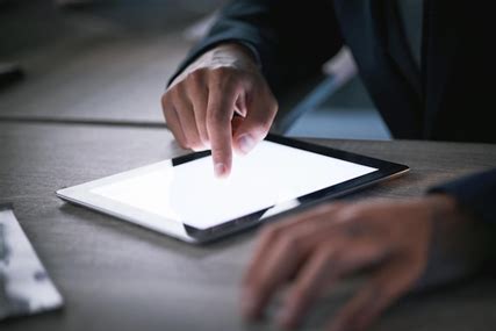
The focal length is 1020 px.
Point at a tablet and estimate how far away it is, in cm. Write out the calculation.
Position in the image: (235, 194)
Endpoints: (57, 194), (405, 166)
Apparent size = sqrt((405 - 57)^2 + (194 - 166)^2) = 349 px
Real size: about 26.0 cm
Distance from the camera = focal length * real size / apparent size = 1020 * 26.0 / 349 = 76.0 cm
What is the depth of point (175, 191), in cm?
76.0
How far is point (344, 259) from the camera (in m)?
0.591
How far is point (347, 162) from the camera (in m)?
0.796
